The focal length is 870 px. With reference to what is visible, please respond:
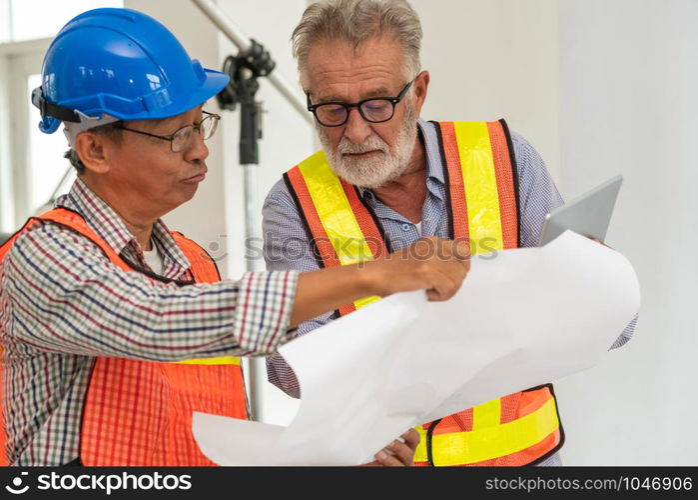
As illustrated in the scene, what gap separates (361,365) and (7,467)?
1.50ft

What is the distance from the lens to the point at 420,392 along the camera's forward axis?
1191 mm

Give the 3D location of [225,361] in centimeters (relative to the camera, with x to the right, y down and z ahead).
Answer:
(-20, 18, 139)

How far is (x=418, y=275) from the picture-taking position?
3.47 feet

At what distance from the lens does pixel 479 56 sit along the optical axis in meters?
2.63

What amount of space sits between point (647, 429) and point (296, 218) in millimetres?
1579

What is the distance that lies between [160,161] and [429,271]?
49cm

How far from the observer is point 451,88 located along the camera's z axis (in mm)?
2686

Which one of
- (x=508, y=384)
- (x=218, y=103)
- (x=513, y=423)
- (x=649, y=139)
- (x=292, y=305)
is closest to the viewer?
(x=292, y=305)

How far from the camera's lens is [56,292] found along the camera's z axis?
3.54 ft

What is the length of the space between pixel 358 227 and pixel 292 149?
7.42 ft

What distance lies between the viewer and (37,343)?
1132 mm

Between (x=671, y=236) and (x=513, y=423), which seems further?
(x=671, y=236)

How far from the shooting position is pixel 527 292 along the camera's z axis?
1151mm

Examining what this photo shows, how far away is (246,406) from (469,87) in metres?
1.53

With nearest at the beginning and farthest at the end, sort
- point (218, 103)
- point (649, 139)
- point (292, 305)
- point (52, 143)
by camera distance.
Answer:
1. point (292, 305)
2. point (649, 139)
3. point (218, 103)
4. point (52, 143)

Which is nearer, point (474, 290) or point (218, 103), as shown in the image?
point (474, 290)

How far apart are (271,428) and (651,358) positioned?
1.85 meters

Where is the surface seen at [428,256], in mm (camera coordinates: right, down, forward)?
(100, 8, 1096)

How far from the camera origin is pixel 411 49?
66.0 inches

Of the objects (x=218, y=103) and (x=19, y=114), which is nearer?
(x=218, y=103)

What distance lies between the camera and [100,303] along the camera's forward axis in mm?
1060

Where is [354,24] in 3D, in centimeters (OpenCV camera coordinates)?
(1, -42, 163)
